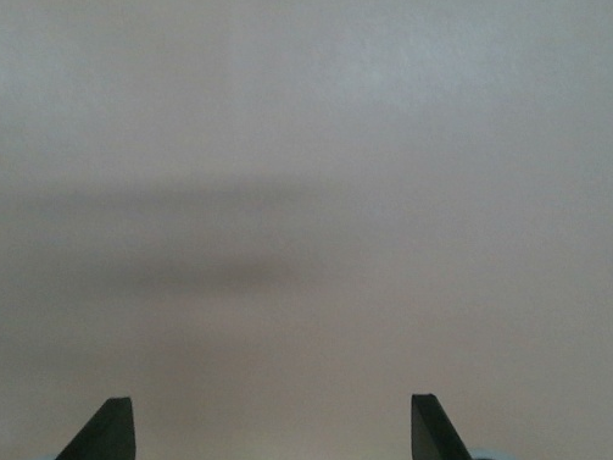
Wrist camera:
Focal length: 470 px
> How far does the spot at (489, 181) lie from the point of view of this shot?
About 57.5 centimeters.
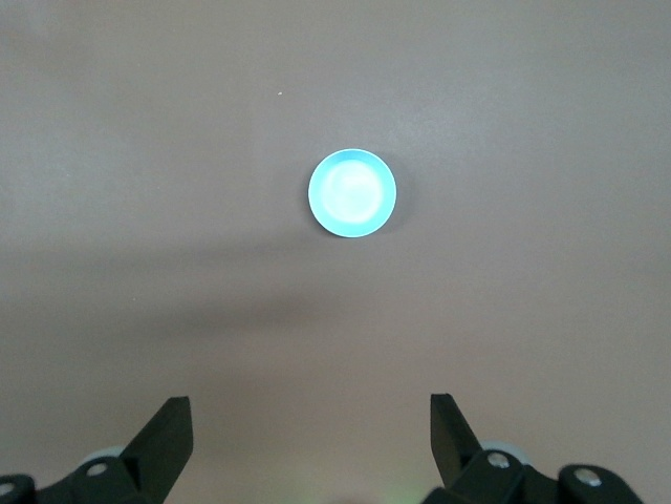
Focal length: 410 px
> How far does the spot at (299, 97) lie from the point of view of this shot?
About 57.7 centimeters.
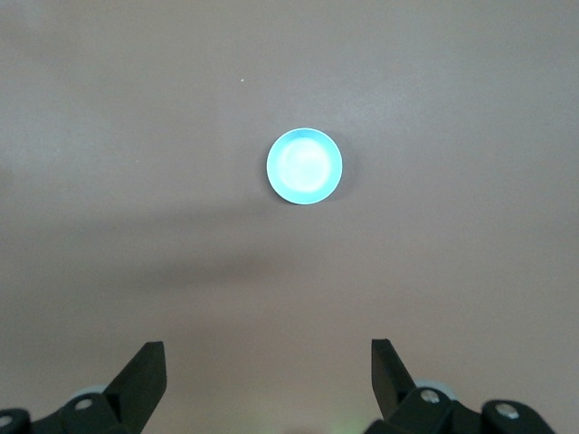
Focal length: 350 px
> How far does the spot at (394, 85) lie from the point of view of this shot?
About 57.5 centimeters.
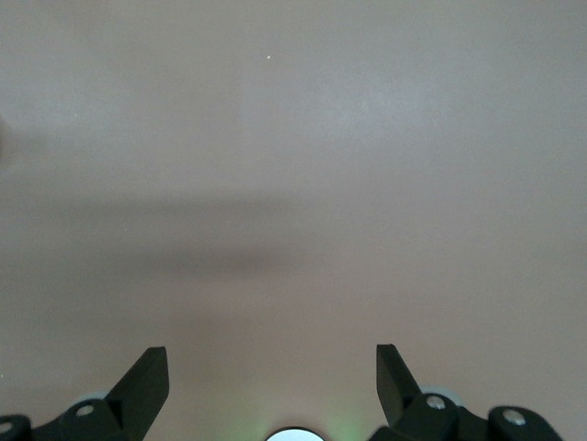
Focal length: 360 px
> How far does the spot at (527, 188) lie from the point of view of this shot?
About 59.4 centimeters.
